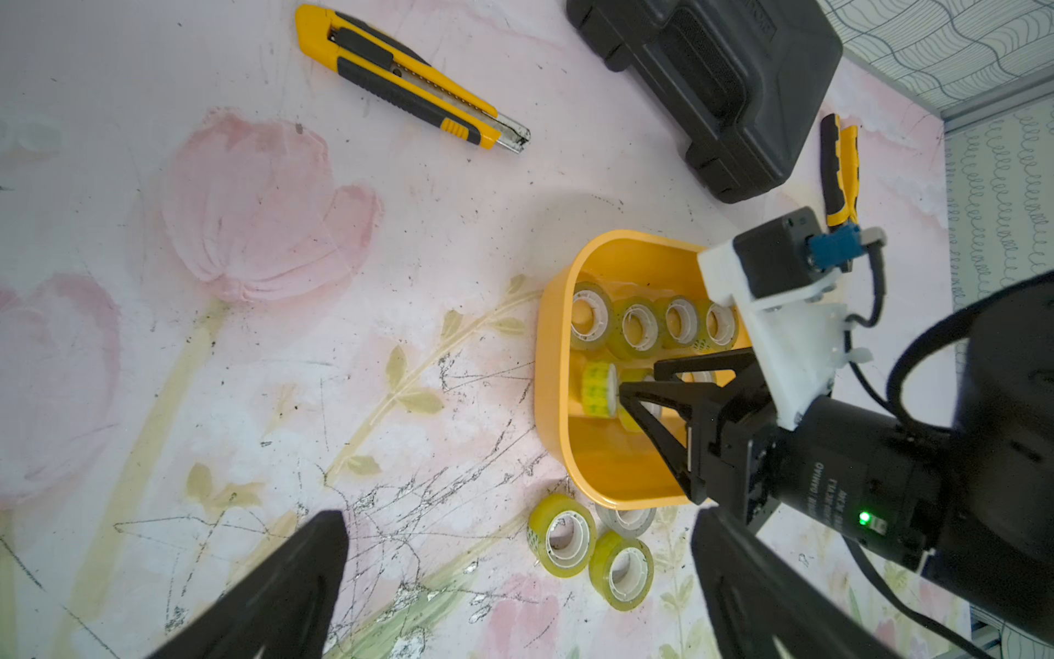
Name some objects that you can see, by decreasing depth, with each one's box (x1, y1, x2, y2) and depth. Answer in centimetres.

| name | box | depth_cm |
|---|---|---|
| yellow black pliers | [820, 114, 860, 230] | 42.0 |
| black plastic case | [567, 0, 842, 203] | 29.8 |
| yellow black pliers | [295, 5, 530, 153] | 22.9 |

